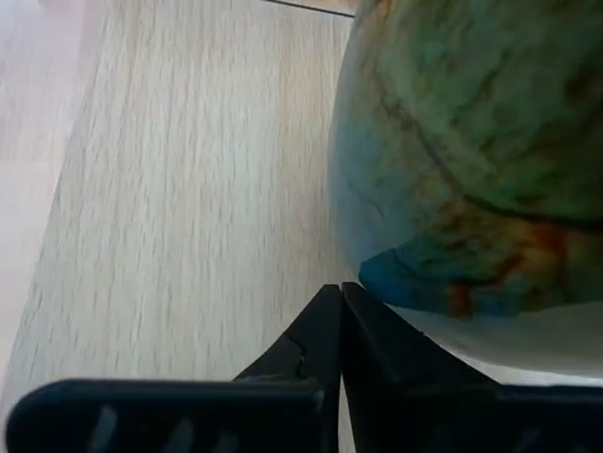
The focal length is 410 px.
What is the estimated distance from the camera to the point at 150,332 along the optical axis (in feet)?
0.35

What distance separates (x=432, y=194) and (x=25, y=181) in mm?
274

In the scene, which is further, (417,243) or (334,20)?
(334,20)

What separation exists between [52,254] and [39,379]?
0.108 ft

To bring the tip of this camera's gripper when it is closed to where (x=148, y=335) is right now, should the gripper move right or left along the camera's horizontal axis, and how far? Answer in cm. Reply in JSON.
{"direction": "left", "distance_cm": 5.1}

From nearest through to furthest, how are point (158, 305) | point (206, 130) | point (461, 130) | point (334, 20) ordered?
point (461, 130) < point (158, 305) < point (206, 130) < point (334, 20)

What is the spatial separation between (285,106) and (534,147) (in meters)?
0.10

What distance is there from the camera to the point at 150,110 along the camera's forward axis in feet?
0.45

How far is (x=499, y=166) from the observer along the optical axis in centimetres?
7.0

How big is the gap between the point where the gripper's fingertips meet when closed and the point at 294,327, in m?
0.04

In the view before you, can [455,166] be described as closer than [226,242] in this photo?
Yes

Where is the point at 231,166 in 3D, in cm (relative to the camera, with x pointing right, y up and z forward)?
(-2.3, 2.0, 13.7)

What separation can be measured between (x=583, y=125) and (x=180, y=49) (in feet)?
0.45

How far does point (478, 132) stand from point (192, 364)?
0.288 ft

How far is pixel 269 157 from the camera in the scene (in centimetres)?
14.2

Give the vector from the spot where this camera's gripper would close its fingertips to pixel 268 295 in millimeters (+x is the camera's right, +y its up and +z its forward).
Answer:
(-20, 0, 12)

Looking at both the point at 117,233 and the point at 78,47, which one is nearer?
the point at 117,233

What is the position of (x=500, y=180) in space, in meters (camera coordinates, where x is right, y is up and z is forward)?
(0.035, 0.008, 0.071)

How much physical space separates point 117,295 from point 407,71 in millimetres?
92

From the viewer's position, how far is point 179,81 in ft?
0.48

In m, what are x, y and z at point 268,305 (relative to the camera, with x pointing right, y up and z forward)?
(-0.010, -0.023, 0.120)

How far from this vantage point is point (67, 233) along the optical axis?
0.12 m

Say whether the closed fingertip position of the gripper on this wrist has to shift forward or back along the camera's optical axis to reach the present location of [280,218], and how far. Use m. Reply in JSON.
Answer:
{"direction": "forward", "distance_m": 0.024}

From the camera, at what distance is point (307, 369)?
0.06m

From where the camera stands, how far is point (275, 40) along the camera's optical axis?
0.537 feet

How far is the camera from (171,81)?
145mm

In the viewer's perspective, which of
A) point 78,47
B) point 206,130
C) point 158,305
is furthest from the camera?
point 78,47
